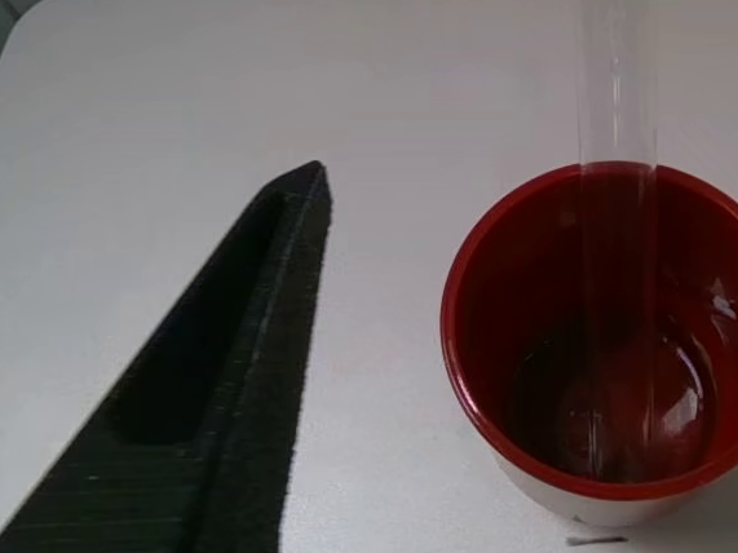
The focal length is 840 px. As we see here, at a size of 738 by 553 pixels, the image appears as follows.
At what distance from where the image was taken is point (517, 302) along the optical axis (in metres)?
0.24

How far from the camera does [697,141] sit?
30.2cm

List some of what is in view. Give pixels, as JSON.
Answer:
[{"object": "opaque dark-red cup", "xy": [621, 339]}]

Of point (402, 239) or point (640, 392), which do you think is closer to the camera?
point (640, 392)

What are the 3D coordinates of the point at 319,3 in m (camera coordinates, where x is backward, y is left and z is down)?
(-0.372, 0.021, -0.122)

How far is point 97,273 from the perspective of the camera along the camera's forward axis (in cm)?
33.6

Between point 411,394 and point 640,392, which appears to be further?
point 411,394

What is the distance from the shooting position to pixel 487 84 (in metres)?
0.33

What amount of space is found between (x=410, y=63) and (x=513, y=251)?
15.3cm

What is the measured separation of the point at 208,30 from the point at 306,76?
0.06 meters

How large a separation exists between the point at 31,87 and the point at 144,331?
13.7 cm

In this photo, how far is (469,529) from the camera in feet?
0.87

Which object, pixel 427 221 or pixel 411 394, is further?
pixel 427 221

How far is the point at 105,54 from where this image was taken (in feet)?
1.26

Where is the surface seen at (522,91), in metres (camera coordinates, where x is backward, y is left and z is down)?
(-0.329, -0.063, -0.075)

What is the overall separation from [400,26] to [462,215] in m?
0.10

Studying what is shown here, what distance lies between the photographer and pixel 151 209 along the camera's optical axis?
13.56 inches

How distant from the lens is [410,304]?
30.3cm
